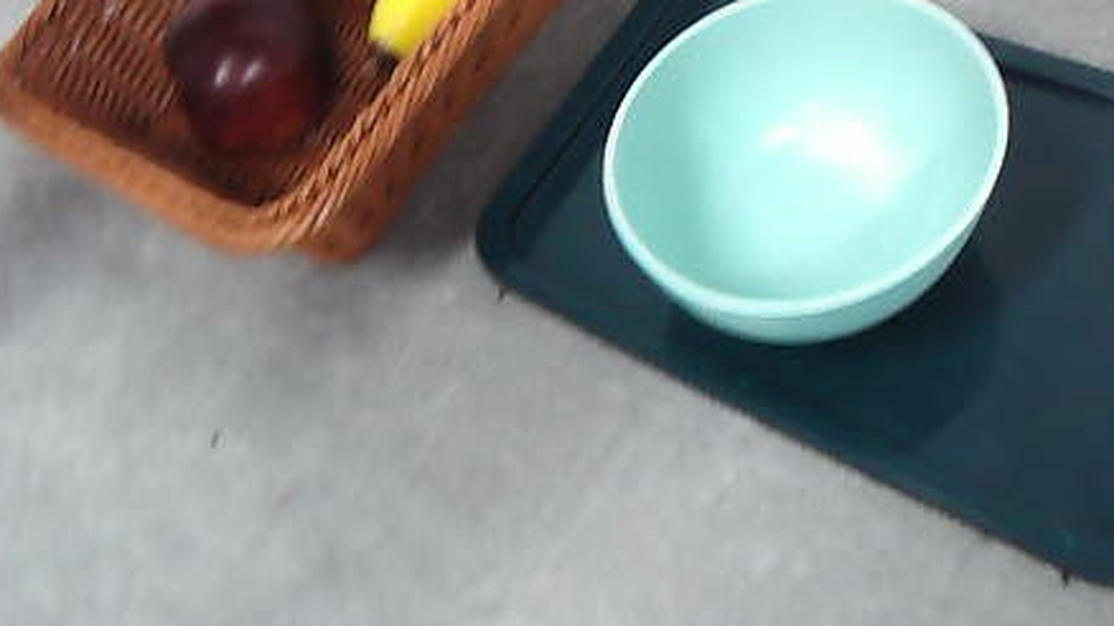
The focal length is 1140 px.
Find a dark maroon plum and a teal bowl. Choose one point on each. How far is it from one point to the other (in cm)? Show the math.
Dark maroon plum: pixel (245, 41), depth ≈ 43.9 cm
Teal bowl: pixel (804, 156), depth ≈ 40.1 cm
Offset across the image ≈ 21.2 cm
Depth offset = 43.9 − 40.1 = 3.8 cm
Distance = √(offset across the image² + depth offset²) = √(21.2² + 3.8²) = 21.5 cm
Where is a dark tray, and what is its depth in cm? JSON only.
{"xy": [1077, 395], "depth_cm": 35.0}
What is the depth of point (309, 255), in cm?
46.4
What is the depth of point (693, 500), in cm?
37.5
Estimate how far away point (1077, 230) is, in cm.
37.2
